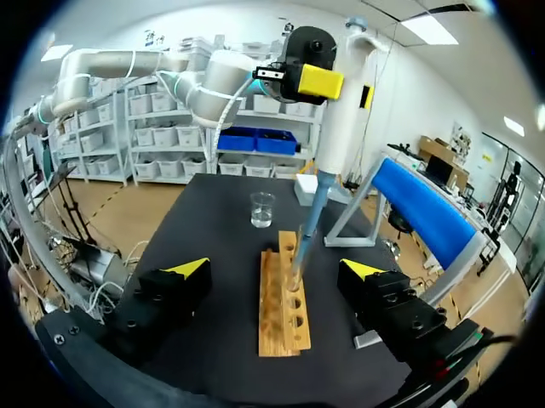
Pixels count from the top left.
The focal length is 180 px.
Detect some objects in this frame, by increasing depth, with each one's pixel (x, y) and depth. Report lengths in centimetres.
- white storage bin: [140, 104], 142.4 cm
- white box: [160, 101], 148.7 cm
- white storage bin: [264, 104], 155.7 cm
- white storage bin: [298, 109], 165.2 cm
- white storage bin: [164, 137], 168.1 cm
- white storage bin: [144, 137], 169.2 cm
- white storage bin: [189, 136], 170.2 cm
- blue plastic bin: [232, 138], 172.4 cm
- blue plastic bin: [283, 142], 178.0 cm
- white box: [145, 171], 181.8 cm
- white storage bin: [170, 166], 188.7 cm
- white storage bin: [192, 165], 190.5 cm
- white storage bin: [230, 164], 201.6 cm
- white storage bin: [255, 166], 207.2 cm

